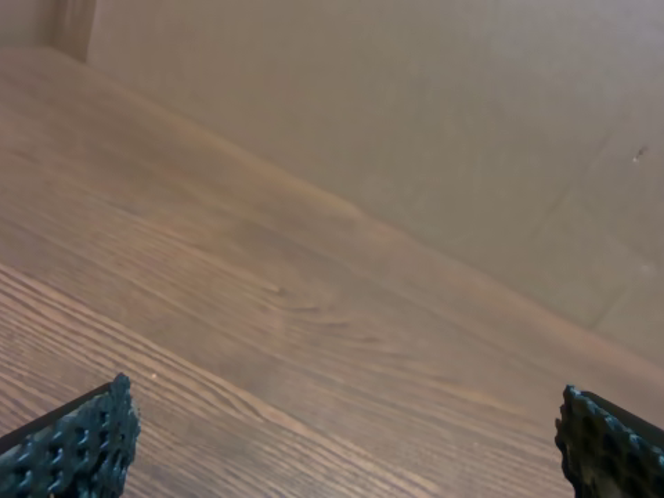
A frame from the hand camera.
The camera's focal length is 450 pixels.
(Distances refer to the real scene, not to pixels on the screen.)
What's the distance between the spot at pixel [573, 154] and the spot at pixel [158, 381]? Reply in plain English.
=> 521 millimetres
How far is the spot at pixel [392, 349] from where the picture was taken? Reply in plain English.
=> 403 millimetres from the camera.
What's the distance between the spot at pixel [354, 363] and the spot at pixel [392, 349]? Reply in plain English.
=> Roughly 49 millimetres.
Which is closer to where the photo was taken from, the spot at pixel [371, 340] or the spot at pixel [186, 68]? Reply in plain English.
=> Should be the spot at pixel [371, 340].
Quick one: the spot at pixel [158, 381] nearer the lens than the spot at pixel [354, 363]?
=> Yes.
